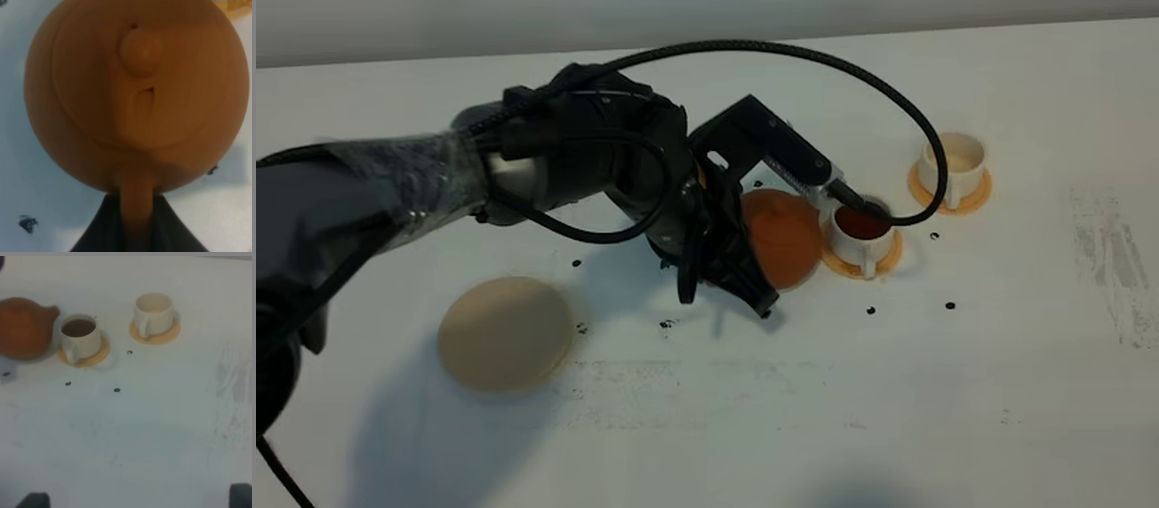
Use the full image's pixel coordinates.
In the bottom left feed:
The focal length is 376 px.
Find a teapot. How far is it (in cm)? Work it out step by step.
Position in the image: (17, 326)
Opposite edges: (10, 357), (25, 298)
Size in pixels = √((25 - 10)² + (357 - 298)²) = 61 px
Real size ≈ 8.0 cm
Distance from the camera = focal length × real size / size in pixels = 376 × 8.0 / 61 = 49.3 cm
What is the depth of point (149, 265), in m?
0.683
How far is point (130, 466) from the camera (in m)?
0.407
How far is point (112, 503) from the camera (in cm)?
38.0
